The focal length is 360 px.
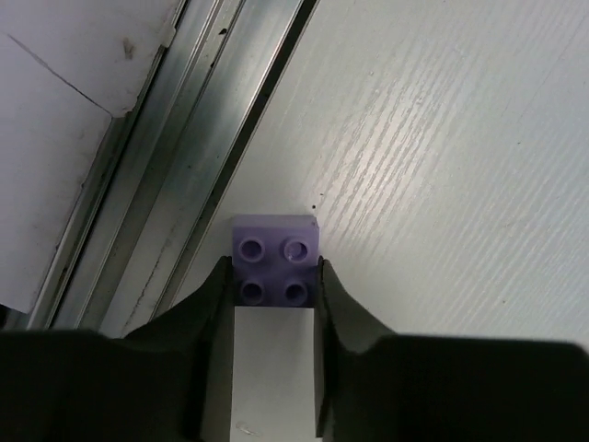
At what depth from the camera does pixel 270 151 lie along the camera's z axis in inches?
5.59

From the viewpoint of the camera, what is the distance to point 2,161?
13.3 cm

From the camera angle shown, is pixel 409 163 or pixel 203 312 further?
pixel 409 163

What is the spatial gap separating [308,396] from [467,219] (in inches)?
4.25

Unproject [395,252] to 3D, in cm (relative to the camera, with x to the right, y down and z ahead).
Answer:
(4.3, 1.1, 15.5)

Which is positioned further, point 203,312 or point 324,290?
point 324,290

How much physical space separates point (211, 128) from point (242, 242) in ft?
0.156

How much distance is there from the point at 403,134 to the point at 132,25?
0.108 metres

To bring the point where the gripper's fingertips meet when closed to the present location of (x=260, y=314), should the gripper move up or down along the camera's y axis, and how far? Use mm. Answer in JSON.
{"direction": "down", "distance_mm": 22}

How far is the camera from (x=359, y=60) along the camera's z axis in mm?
136

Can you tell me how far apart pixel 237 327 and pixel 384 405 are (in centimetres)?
7.6

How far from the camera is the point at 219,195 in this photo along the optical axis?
146 mm

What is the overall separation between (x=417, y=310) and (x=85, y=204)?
0.482ft

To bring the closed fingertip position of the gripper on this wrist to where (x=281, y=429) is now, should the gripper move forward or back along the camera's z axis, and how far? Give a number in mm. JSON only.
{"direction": "forward", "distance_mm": 23}

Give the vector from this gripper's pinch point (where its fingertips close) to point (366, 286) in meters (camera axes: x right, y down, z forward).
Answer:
(0.038, 0.010, 0.008)

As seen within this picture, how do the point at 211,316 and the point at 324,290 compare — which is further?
the point at 324,290

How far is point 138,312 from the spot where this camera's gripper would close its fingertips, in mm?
66

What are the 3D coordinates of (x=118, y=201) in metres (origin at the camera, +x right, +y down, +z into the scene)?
(-0.071, -0.010, 0.144)

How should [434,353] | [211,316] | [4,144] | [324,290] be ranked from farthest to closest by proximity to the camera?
[4,144] > [324,290] > [211,316] > [434,353]

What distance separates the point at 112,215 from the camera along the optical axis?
0.146 meters

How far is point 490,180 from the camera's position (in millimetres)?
150

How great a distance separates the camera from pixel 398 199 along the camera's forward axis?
0.490 ft

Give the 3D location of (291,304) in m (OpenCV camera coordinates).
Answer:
(-0.001, 0.029, 0.133)

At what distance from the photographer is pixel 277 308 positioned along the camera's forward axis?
0.515ft

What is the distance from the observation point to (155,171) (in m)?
0.143

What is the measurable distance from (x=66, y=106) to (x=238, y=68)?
6.4 centimetres

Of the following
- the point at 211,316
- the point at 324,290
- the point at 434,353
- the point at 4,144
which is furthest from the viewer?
the point at 4,144
